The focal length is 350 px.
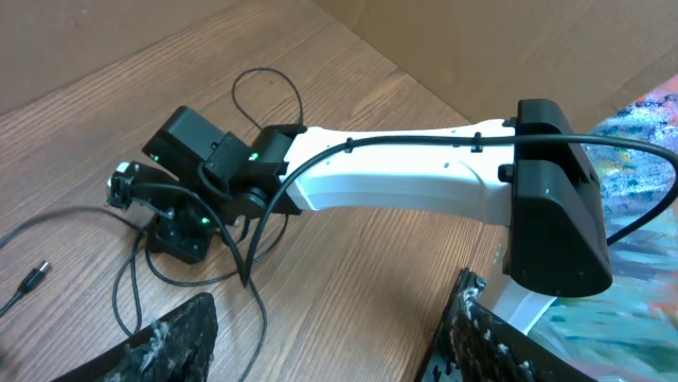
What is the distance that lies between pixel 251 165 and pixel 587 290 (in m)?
0.296

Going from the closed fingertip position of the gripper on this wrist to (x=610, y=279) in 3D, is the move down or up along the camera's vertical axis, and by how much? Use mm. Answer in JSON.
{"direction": "down", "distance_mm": 30}

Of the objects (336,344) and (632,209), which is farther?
(632,209)

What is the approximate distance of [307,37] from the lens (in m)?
0.840

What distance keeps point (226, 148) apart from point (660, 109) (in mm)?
831

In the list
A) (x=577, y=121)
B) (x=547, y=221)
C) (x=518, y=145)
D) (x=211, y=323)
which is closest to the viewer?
(x=211, y=323)

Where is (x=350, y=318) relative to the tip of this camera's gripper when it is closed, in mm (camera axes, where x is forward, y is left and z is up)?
(455, -16, -170)

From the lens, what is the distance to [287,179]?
29.6cm

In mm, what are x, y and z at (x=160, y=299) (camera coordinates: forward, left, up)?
(470, 247, -149)

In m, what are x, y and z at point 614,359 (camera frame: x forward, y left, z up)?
(1.253, -1.010, -0.616)

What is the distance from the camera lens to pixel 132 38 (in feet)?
2.035

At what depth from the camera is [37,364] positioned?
39.7cm

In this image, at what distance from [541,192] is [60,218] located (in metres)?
0.578

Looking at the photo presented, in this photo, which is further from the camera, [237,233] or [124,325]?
[237,233]

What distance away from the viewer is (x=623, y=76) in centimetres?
67.7

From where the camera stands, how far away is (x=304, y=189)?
307 mm

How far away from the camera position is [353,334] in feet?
1.773

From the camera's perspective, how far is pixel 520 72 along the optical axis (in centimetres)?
77.4

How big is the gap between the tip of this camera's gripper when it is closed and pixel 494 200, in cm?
18.6

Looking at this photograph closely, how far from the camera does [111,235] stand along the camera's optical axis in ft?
1.596

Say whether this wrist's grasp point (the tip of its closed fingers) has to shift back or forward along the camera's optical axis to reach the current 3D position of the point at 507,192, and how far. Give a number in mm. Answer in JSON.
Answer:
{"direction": "forward", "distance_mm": 139}

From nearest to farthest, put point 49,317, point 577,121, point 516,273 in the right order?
1. point 516,273
2. point 49,317
3. point 577,121

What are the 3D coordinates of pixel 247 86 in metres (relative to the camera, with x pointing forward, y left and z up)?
(0.701, 0.190, 0.214)

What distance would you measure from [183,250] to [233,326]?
0.150 metres

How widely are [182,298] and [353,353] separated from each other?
0.867ft

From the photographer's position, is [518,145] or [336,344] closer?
[518,145]

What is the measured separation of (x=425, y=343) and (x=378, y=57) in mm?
688
